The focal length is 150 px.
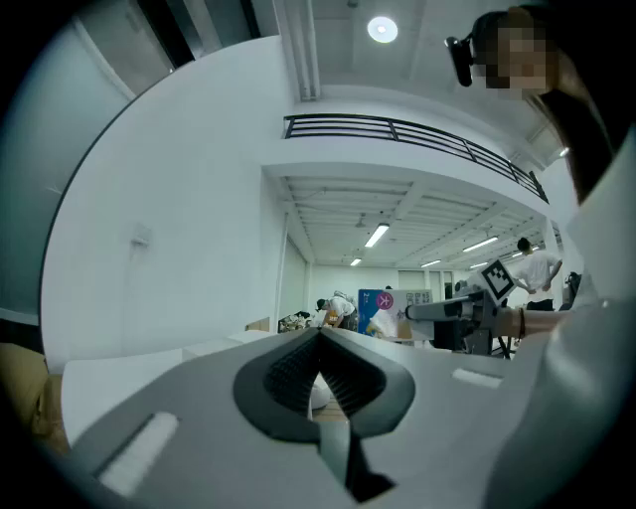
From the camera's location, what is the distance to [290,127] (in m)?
1.932

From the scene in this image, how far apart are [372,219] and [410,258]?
11.012 ft

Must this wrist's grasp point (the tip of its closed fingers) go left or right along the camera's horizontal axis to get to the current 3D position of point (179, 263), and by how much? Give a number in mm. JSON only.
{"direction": "left", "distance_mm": 756}

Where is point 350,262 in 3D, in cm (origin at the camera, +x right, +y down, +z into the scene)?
(134.2, 40.3, 600.9)

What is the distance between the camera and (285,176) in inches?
80.83

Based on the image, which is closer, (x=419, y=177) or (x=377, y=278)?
(x=419, y=177)

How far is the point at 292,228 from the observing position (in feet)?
10.938

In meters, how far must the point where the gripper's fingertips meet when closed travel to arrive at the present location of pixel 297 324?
2.857

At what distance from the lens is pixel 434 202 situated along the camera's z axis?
2197 millimetres

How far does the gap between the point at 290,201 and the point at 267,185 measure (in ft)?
1.636

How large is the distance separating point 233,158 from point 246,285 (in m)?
1.174

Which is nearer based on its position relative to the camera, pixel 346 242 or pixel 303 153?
pixel 303 153

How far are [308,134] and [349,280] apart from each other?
17.647 feet

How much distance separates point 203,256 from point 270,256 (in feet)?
4.025

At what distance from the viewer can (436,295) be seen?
236.06 inches

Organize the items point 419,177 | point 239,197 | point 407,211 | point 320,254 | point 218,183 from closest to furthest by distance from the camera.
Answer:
point 218,183, point 239,197, point 419,177, point 407,211, point 320,254

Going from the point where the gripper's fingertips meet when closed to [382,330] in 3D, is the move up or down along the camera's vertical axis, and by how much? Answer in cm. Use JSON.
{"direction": "down", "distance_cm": 7.5}

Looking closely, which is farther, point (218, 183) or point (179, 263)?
point (218, 183)

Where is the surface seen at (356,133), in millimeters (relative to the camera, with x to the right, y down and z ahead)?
(562, -1727, 1795)

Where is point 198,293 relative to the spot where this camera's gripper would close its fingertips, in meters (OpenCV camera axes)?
(-0.752, 0.202, 0.668)

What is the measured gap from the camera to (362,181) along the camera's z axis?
2061 millimetres

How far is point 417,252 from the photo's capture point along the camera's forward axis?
4.582 meters

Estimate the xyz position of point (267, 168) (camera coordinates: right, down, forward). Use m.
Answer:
(-0.575, -0.984, 1.563)

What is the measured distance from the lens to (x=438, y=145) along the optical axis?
1673mm

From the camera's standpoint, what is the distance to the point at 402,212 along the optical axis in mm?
2399

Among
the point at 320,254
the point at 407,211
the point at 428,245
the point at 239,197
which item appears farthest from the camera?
the point at 320,254

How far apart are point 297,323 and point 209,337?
79.01 inches
